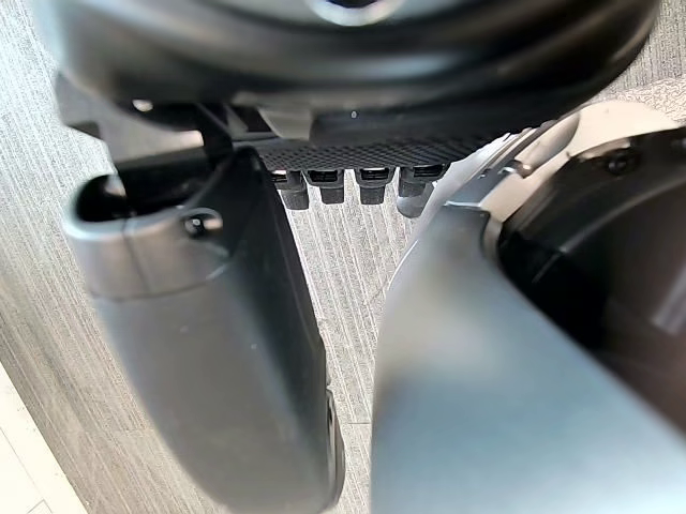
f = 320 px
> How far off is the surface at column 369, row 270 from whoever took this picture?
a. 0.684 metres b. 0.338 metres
a
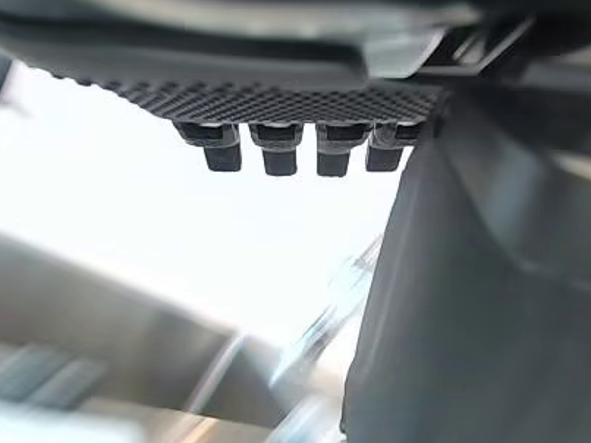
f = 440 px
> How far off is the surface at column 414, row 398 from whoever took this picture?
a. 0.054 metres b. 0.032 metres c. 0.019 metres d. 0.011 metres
a
